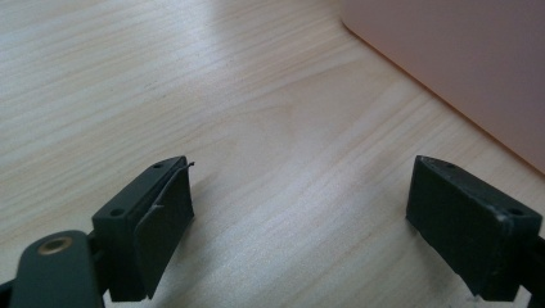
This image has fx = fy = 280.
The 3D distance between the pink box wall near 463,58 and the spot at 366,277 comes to 92 millimetres.
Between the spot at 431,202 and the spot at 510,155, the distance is 66 millimetres.
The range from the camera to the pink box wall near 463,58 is 109 millimetres.
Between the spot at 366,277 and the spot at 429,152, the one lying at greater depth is the spot at 429,152.
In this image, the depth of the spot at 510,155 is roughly 114 millimetres.
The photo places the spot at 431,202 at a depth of 78 millimetres.
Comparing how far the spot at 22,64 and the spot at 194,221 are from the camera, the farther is the spot at 22,64.
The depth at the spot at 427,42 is 118 millimetres.
